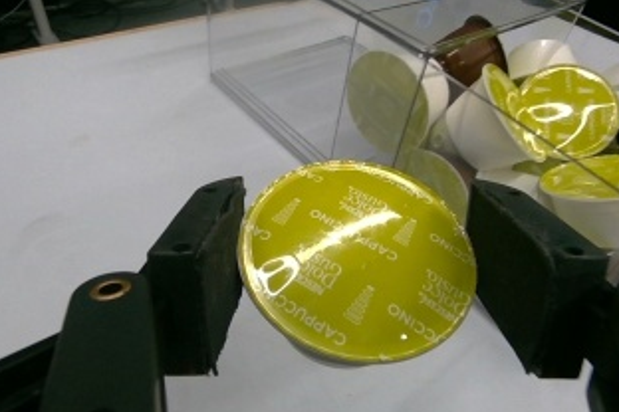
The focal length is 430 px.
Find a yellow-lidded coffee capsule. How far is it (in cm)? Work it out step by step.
Pixel: (358, 270)
Endpoints: (239, 262), (473, 262)
Apparent span = 473 − 239 = 234 px
Real span ≈ 5.1 cm
Distance from the camera = focal length × real span ÷ apparent span = 430 × 5.1 ÷ 234 = 9.4 cm
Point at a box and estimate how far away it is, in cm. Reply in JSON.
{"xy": [306, 12], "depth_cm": 29.7}
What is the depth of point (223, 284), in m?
0.082
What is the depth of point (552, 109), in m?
0.282
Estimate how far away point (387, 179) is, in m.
0.112
